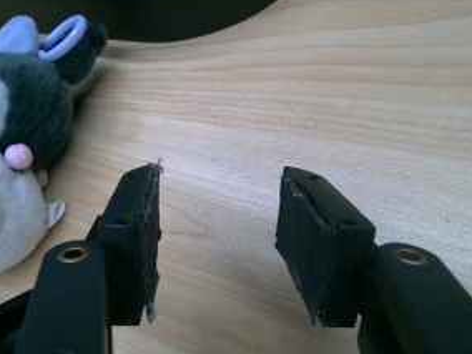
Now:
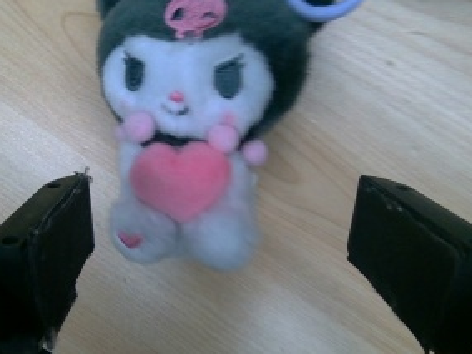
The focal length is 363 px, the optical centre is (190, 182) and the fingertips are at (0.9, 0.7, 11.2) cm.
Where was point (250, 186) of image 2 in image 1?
[8, 181]
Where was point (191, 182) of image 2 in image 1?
out of view
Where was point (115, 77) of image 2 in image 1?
out of view
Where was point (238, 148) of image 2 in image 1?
out of view
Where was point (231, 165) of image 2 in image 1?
out of view
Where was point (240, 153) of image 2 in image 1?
out of view
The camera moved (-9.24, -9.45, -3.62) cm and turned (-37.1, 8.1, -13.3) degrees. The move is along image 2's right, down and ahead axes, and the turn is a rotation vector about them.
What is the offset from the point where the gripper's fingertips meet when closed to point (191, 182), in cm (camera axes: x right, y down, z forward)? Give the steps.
In image 1: out of view, so can't triangulate
Depth: about 11.0 cm
Right of the camera = (x - centre x) * depth / focal length = (191 - 190) * 11.0 / 363 = 0.0 cm
Down from the camera = (y - centre y) * depth / focal length = (182 - 182) * 11.0 / 363 = 0.0 cm
From the fingertips = (right, down, depth) - fingertips = (0.0, 0.0, 11.0) - (0.9, 0.7, 11.2) = (-0.9, -0.7, -0.2) cm
Between the fingers? yes
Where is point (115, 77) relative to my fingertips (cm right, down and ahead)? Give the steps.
In image 1: out of view, so can't triangulate
Depth: about 11.8 cm
Right of the camera = (x - centre x) * depth / focal length = (115 - 190) * 11.8 / 363 = -2.4 cm
Down from the camera = (y - centre y) * depth / focal length = (77 - 182) * 11.8 / 363 = -3.4 cm
From the fingertips = (right, down, depth) - fingertips = (-2.4, -3.4, 11.8) - (0.9, 0.7, 11.2) = (-3.3, -4.1, 0.6) cm
Between the fingers? no
